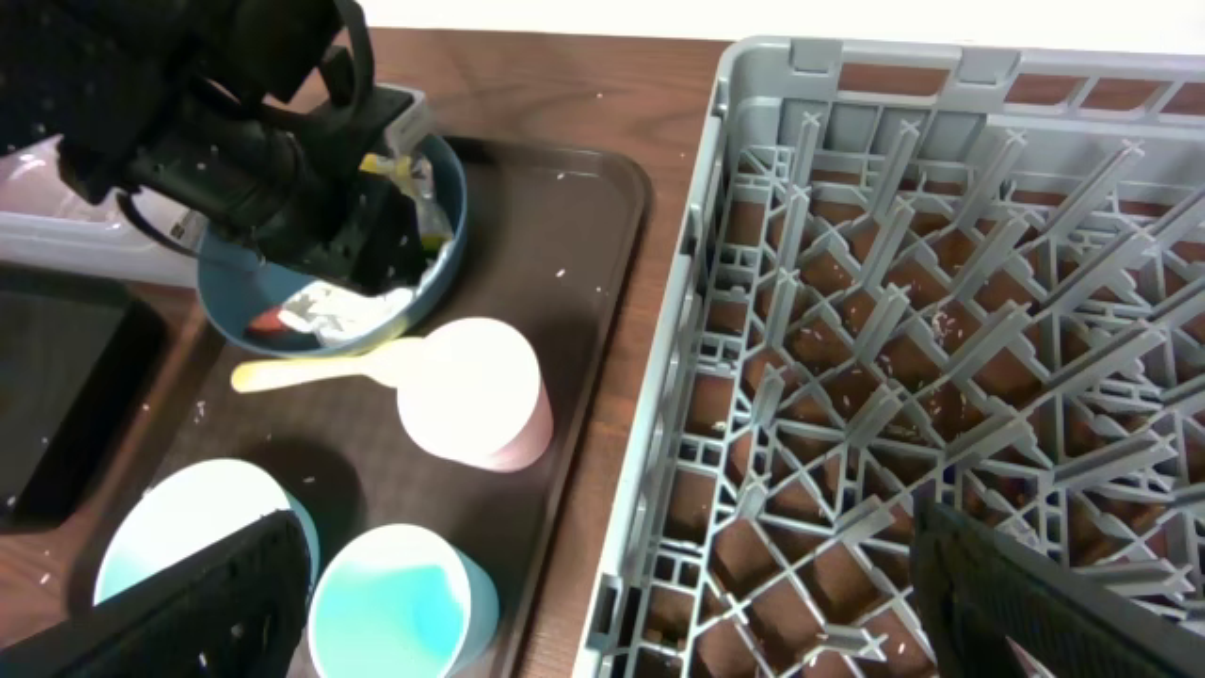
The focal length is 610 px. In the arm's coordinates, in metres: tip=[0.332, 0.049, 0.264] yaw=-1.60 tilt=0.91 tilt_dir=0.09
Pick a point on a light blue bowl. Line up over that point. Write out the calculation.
Light blue bowl: pixel (403, 611)
Spot straight below the gripper: (675, 621)
Error right in the picture ≈ -0.152 m
Error up in the picture ≈ 0.005 m
Picture right, in the arm's axes = (cos(yaw), sin(yaw)) = (cos(-1.60), sin(-1.60)) = (-0.029, -1.000)
Picture up, in the arm's axes = (-sin(yaw), cos(yaw)) = (1.000, -0.029)
Move = error right × picture right + error up × picture up = -0.152 × (-0.029, -1.000) + 0.005 × (1.000, -0.029) = (0.009, 0.152) m
Goal = tip + move = (0.332, 0.049) + (0.009, 0.152) = (0.341, 0.201) m
Distance to move = √(0.009² + 0.152²) = 0.152 m
Lined up before moving (within 0.02 m)? 0.152 ≥ 0.02, so no
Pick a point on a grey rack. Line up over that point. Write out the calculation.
Grey rack: pixel (931, 326)
Spot straight below the gripper: (675, 621)
Error right in the picture ≈ 0.162 m
Error up in the picture ≈ 0.162 m
Picture right, in the arm's axes = (cos(yaw), sin(yaw)) = (cos(-1.60), sin(-1.60)) = (-0.029, -1.000)
Picture up, in the arm's axes = (-sin(yaw), cos(yaw)) = (1.000, -0.029)
Move = error right × picture right + error up × picture up = 0.162 × (-0.029, -1.000) + 0.162 × (1.000, -0.029) = (0.157, -0.167) m
Goal = tip + move = (0.332, 0.049) + (0.157, -0.167) = (0.489, -0.118) m
Distance to move = √(0.157² + (-0.167)²) = 0.229 m
Lined up before moving (within 0.02 m)? 0.229 ≥ 0.02, so no
